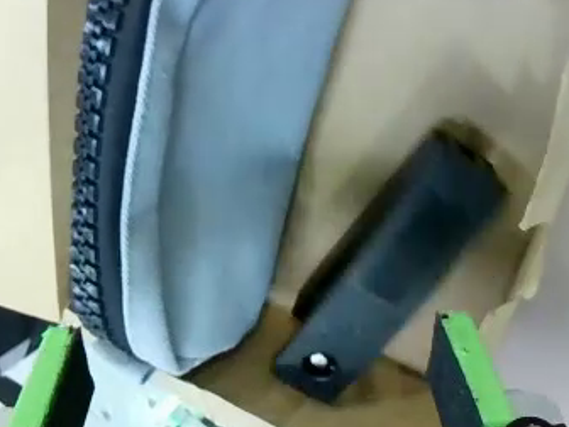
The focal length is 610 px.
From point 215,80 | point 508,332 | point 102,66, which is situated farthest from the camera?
point 508,332

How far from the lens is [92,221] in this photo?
19.6 centimetres

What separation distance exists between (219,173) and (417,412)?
14.1cm

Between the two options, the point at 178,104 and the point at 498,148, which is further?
the point at 498,148

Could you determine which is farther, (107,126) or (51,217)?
(51,217)

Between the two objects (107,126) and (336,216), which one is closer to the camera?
(107,126)

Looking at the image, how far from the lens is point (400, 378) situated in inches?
11.29

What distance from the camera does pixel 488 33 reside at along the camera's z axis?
0.222m

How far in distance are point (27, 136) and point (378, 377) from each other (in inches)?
7.57

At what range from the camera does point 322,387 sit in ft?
0.825

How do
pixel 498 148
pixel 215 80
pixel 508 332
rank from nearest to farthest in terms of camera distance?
pixel 215 80
pixel 498 148
pixel 508 332

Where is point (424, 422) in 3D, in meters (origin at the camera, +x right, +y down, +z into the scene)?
(0.063, 0.092, 0.258)

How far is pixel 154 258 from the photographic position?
0.677 ft

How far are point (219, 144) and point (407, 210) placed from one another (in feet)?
0.225

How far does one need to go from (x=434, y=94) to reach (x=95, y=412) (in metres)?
0.370

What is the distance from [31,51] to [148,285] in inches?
4.11

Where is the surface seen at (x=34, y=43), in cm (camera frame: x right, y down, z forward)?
(-9.7, -6.6, 22.0)

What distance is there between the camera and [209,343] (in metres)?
0.245

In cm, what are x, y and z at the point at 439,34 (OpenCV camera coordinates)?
(6.2, -6.9, 23.1)

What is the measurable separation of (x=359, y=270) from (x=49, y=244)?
138mm

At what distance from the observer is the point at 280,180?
0.819ft

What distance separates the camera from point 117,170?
18.9cm

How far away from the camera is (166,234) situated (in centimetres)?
21.0
